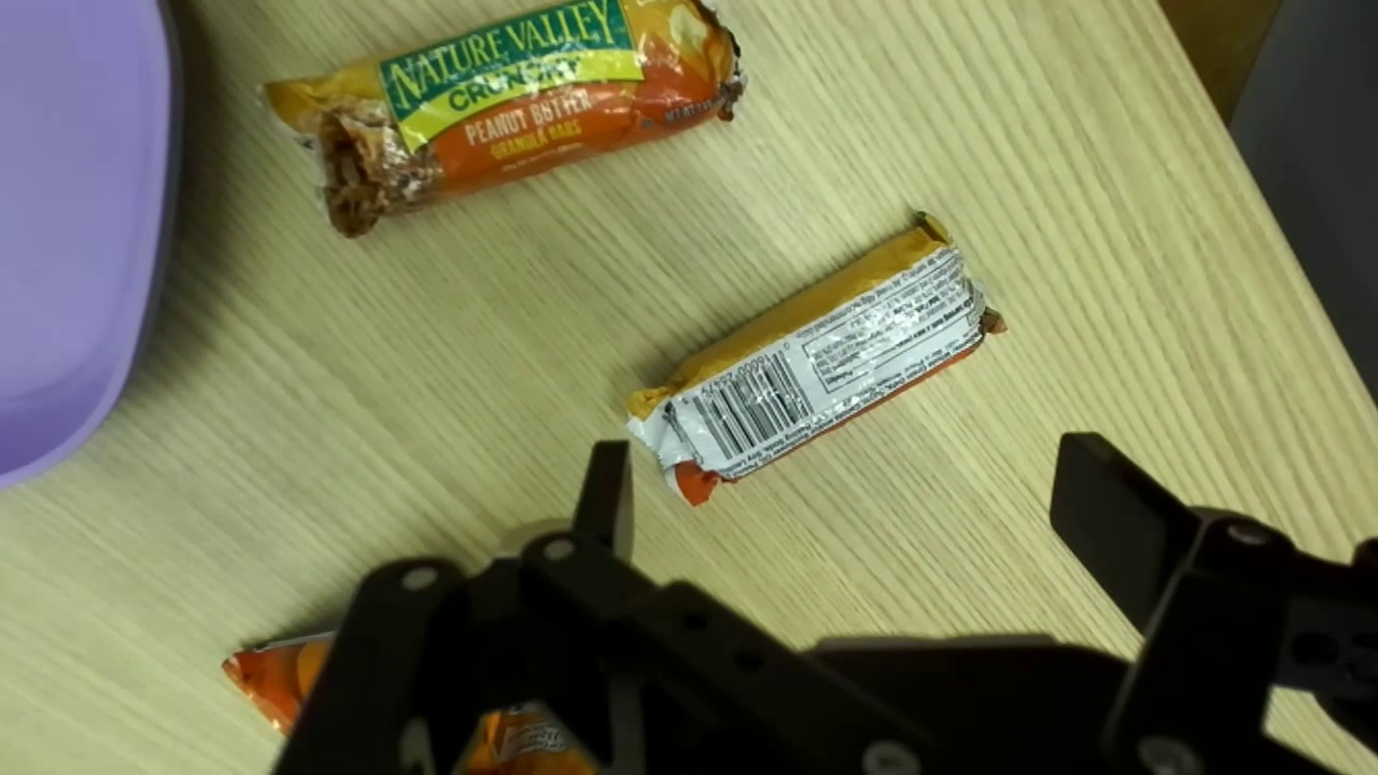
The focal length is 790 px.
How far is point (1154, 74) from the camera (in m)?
0.26
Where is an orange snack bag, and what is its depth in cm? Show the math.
Pixel: (590, 76)
Endpoints: (321, 157), (735, 42)
Size in the image = √((735 - 321)² + (157 - 42)²) = 430 px
True size ≈ 11.7 cm
Depth = focal length × true size / size in the image = 790 × 11.7 / 430 = 21.5 cm
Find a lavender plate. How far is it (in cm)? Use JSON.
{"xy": [88, 52], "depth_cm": 21.7}
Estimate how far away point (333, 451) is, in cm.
26.0
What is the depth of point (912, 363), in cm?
24.9
